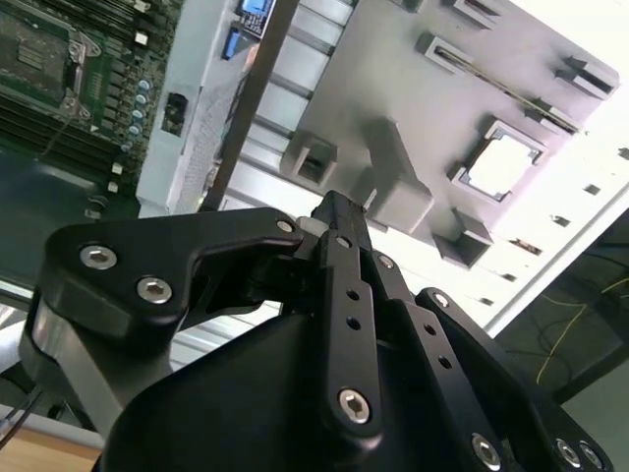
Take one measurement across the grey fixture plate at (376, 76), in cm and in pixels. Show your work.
Physical size ≈ 21.3 cm
Edges: (332, 57), (547, 162)
Size in the image = sqrt((547 - 332)^2 + (162 - 57)^2) = 239 px
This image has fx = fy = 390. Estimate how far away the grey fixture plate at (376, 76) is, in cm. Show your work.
Distance from the camera = focal length * physical size / size in the image = 390 * 21.3 / 239 = 34.8 cm
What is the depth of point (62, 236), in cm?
7.2
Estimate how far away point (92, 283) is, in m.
0.07
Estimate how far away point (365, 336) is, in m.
0.08
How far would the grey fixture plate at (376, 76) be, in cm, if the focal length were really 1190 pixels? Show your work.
Distance from the camera = focal length * physical size / size in the image = 1190 * 21.3 / 239 = 106.1 cm
